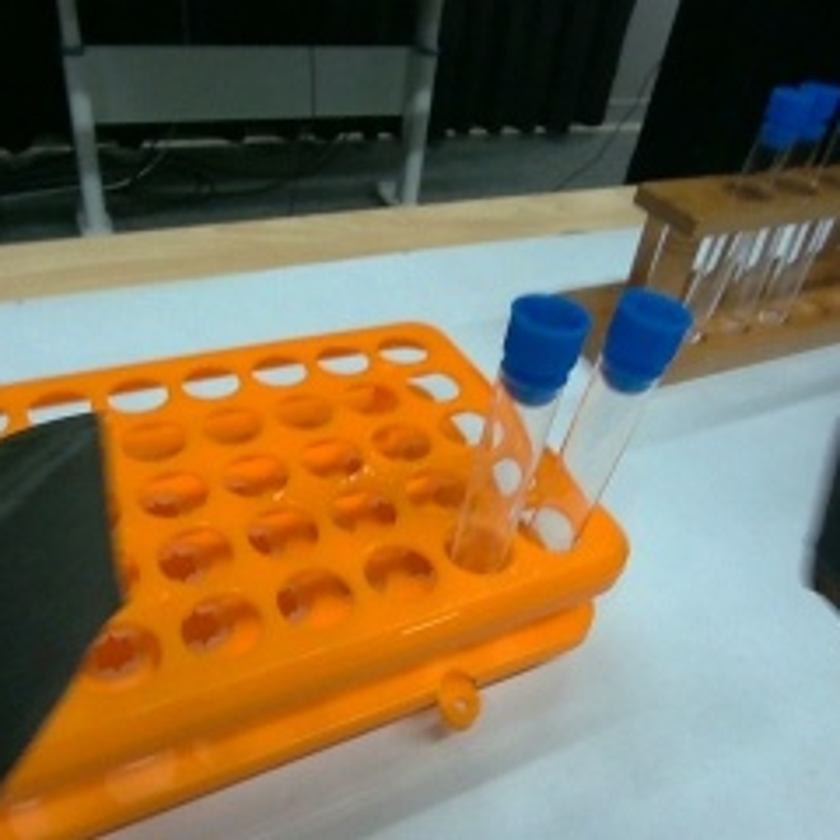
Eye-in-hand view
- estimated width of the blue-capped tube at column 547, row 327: 0.014 m
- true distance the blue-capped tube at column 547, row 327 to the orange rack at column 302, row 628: 0.086 m
